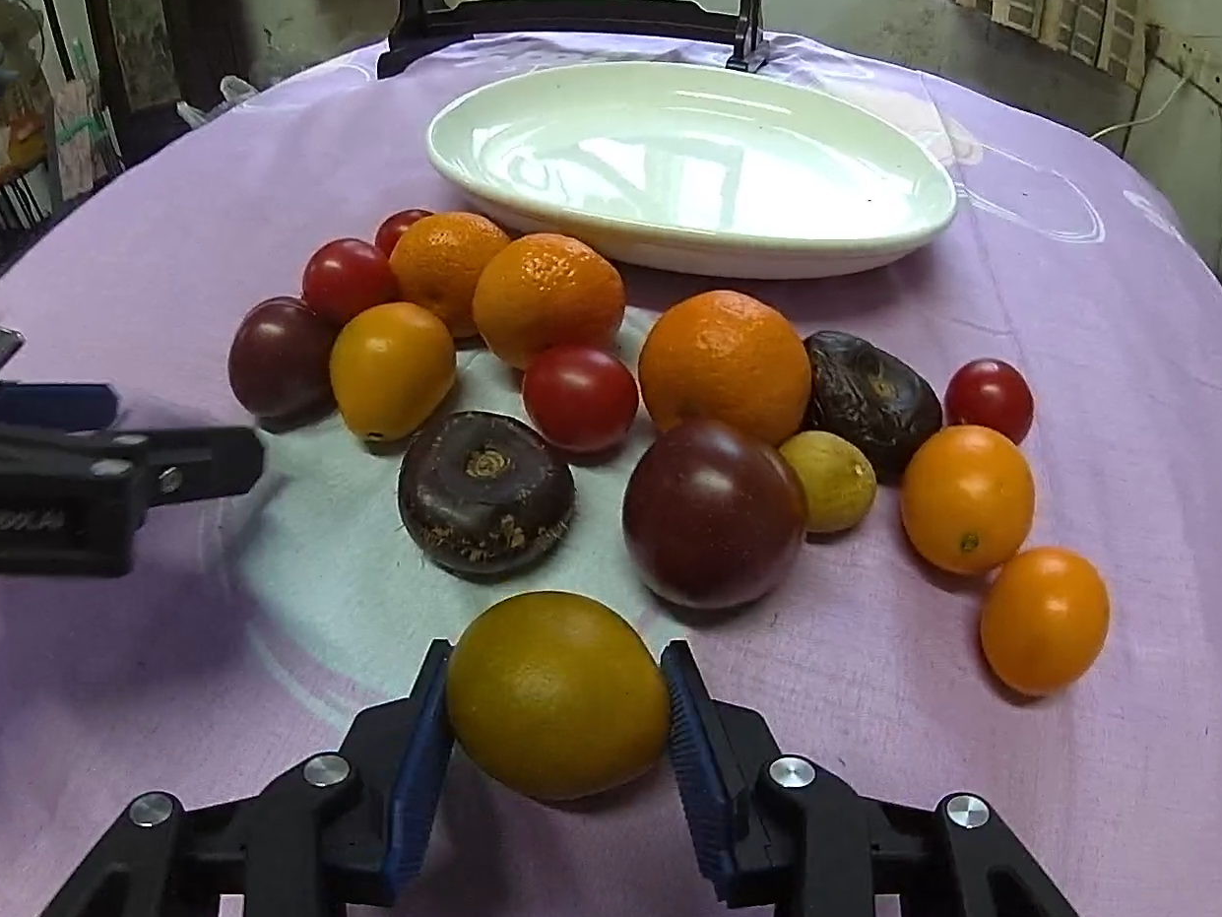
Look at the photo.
Prompt: How wide is the yellow-green fruit where the fingers would close on it?
Response: About 3.7 cm across.

Prompt: If you stretched a string from the yellow-green fruit at (x=558, y=693) straight to the empty white oval dish at (x=695, y=162), how long would it be?
Response: Around 28.5 cm.

